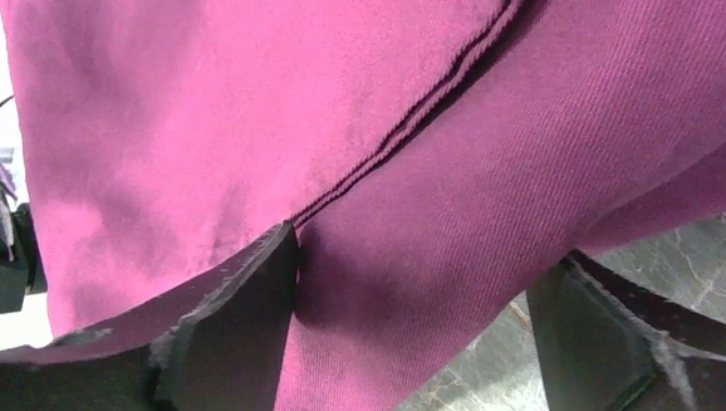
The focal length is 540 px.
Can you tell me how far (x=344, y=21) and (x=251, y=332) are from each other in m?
0.082

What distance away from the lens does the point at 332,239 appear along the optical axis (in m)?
0.135

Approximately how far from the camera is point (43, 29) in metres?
0.286

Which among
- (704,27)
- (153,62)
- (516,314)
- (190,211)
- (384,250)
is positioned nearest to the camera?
(704,27)

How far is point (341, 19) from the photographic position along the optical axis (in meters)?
0.142

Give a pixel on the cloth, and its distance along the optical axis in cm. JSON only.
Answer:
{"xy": [264, 34], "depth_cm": 17.4}

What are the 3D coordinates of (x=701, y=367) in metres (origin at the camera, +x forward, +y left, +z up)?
(0.052, -0.034, -0.016)

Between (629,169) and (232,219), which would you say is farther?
(232,219)

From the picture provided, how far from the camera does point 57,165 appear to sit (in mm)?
264

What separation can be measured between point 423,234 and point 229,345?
44mm

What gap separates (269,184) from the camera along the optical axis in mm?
172

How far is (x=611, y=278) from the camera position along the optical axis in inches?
3.90

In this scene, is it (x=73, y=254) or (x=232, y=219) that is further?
(x=73, y=254)

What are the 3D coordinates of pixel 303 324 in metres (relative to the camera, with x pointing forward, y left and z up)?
(0.146, 0.015, -0.031)

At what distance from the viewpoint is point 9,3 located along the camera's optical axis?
299 millimetres

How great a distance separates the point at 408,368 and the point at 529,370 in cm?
6.6

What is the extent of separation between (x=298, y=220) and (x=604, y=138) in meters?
0.089

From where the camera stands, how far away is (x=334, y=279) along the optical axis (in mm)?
135
